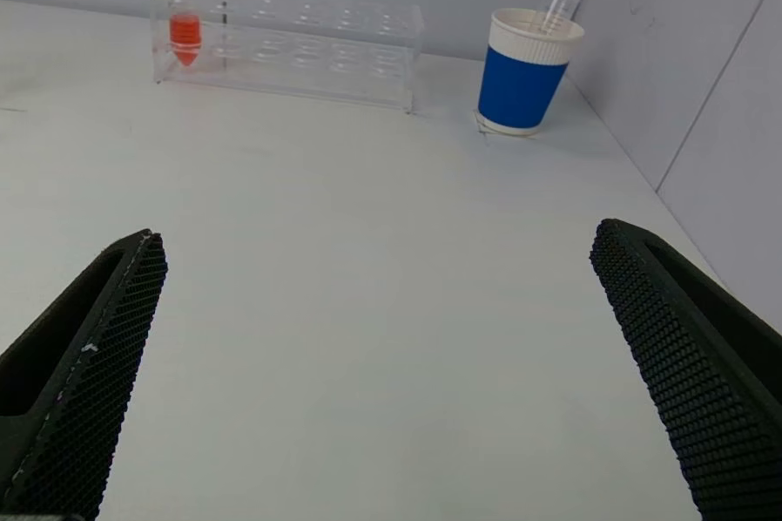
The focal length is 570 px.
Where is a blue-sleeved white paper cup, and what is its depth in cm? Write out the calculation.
Position in the image: (529, 55)
Edge pixels: (505, 133), (535, 32)
Size in the image = √((535 - 505)² + (133 - 32)²) = 105 px
Physical size ≈ 8.7 cm
Depth = focal length × physical size / size in the image = 570 × 8.7 / 105 = 47.2 cm
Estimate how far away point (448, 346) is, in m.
0.295
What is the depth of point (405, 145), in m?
0.469
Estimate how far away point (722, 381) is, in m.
0.083
